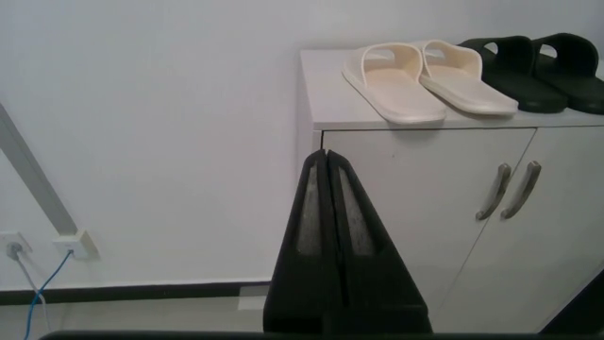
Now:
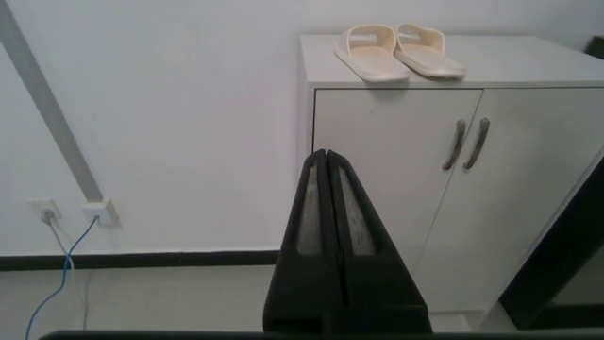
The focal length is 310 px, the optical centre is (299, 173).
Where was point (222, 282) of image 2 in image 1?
[213, 318]
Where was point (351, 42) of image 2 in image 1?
[365, 64]
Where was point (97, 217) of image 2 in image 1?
[71, 251]
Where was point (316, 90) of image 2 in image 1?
[324, 131]
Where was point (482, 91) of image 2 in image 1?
[535, 130]
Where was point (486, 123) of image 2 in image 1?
[536, 167]
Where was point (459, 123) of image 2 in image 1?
[501, 167]
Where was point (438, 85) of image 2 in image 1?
[480, 124]
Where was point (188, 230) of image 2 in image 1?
[175, 263]
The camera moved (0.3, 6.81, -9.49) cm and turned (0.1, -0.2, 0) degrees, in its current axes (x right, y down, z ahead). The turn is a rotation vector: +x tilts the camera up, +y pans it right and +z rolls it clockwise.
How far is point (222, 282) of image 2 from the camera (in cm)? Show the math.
In image 1: (213, 318)
Lens distortion: small
With the camera's turn undone = (213, 318) rotated by (-0.1, 0.2, 0) degrees = (214, 319)
Shift in y = 319 - 282 = 37 px
Pixels from centre = 319 - 173 = 146 px
Depth = (focal length * move down - pixels from centre * move ahead) / shift = (310 * 6.81 - 146 * (-9.49)) / 37 = (2111.1 - (-1385.54)) / 37 = 3496.64 / 37 = 94.5 cm
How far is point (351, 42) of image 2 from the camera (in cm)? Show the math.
In image 1: (365, 64)
Lens distortion: small
With the camera's turn undone = (365, 64) rotated by (-0.1, 0.2, 0) degrees = (366, 65)
Shift in y = 65 - 42 = 23 px
Pixels from centre = 65 - 173 = -108 px
Depth = (focal length * move down - pixels from centre * move ahead) / shift = (310 * 6.81 - (-108) * (-9.49)) / 23 = (2111.1 - 1024.92) / 23 = 1086.18 / 23 = 47.2 cm
